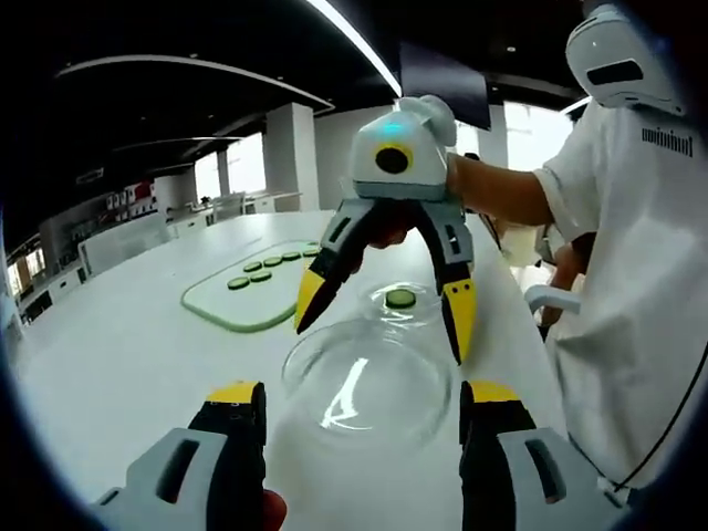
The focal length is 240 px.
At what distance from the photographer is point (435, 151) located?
0.480ft

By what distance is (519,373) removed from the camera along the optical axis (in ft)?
0.435

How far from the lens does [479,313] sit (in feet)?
0.698

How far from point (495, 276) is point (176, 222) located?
2.656m

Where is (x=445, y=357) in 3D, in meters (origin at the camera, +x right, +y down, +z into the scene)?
(0.065, 0.068, 0.163)

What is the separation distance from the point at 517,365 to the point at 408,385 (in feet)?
0.290

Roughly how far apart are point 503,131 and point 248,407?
5.351 meters

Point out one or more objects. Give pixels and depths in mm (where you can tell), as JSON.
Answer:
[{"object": "white table", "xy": [134, 354]}, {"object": "clear glass petri dish lid", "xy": [371, 360]}, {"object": "pale green cutting board", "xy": [227, 304], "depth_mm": 245}]

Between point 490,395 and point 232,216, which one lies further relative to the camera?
point 232,216

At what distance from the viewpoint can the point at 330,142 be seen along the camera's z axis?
4.835 metres

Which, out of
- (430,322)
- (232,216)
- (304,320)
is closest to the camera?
(304,320)

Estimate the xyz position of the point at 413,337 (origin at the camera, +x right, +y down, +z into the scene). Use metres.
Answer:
(0.044, 0.058, 0.190)

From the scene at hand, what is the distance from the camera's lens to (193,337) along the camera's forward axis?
0.626 ft

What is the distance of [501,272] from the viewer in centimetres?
29.6

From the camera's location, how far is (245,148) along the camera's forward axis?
4849 mm

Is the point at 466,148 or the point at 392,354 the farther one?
the point at 466,148

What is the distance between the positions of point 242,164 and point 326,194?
239.6 centimetres

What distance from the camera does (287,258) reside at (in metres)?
0.374
